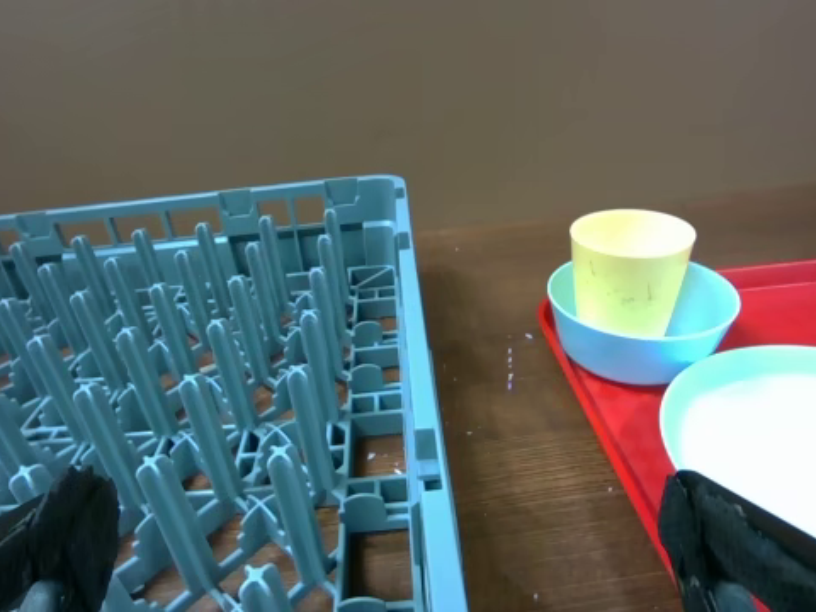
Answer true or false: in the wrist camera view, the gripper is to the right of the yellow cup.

False

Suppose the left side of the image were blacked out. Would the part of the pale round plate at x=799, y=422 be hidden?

No

